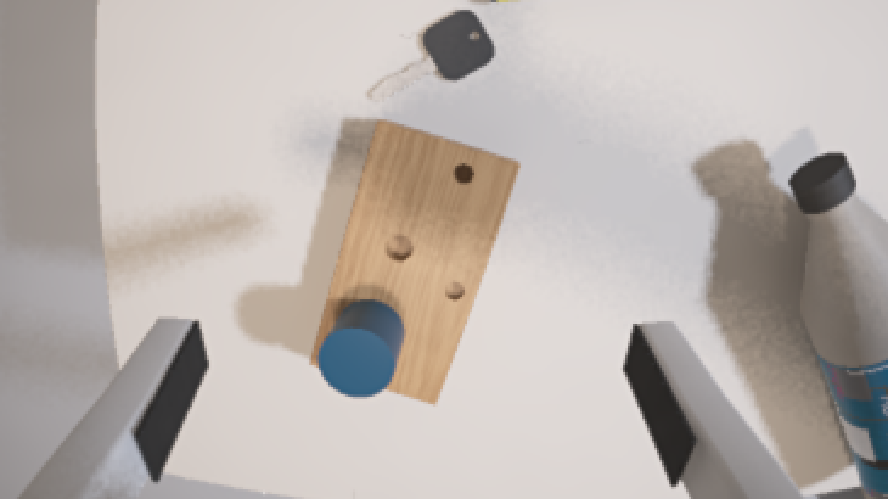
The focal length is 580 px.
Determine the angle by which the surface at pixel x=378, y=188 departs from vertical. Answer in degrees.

90 degrees.

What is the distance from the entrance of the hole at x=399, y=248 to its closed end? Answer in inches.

0.3 inches.

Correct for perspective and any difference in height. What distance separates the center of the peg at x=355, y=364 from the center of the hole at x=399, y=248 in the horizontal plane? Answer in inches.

1.7 inches.

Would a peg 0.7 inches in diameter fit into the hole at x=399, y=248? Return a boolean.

False

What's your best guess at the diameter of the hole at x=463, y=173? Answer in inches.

0.3 inches.

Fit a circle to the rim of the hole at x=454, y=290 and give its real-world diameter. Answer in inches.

0.3 inches.

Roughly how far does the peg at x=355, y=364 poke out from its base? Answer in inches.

1.4 inches.

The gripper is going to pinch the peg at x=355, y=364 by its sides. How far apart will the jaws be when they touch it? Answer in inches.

1.3 inches.

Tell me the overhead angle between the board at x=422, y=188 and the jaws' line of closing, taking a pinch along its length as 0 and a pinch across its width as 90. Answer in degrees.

73 degrees.

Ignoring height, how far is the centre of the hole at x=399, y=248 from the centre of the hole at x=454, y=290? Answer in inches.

1.2 inches.

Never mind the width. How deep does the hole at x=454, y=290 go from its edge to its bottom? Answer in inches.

0.2 inches.

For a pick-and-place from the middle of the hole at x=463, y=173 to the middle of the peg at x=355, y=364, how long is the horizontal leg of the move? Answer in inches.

3.3 inches.

